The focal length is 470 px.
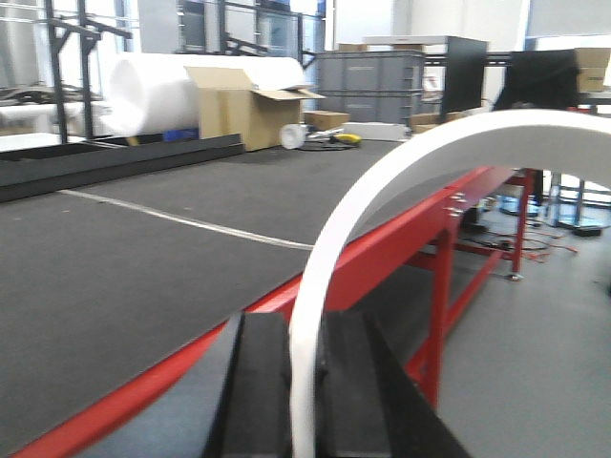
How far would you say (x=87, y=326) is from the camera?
623 millimetres

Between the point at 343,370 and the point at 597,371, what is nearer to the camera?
the point at 343,370

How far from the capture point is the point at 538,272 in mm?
2455

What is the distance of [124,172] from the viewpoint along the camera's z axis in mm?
1507

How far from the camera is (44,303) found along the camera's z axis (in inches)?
27.09

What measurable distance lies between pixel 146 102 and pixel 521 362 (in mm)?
1736

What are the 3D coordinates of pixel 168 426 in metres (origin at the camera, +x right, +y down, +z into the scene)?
(-0.021, 0.036, 0.077)

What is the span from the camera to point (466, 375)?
1.633 meters

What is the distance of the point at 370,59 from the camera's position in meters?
2.567

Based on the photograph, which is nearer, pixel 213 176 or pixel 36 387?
pixel 36 387

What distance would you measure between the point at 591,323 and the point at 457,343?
0.620 meters

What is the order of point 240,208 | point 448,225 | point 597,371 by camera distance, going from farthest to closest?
point 597,371, point 448,225, point 240,208

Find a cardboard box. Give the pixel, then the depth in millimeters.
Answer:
[238,110], 1842 millimeters

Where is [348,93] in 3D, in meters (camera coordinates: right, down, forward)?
(0.301, -0.646, 2.669)

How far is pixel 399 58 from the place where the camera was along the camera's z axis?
8.192ft

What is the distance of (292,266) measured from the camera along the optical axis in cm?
80.2

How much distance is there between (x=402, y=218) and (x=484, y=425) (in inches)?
30.18

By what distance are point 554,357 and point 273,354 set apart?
1.963 meters
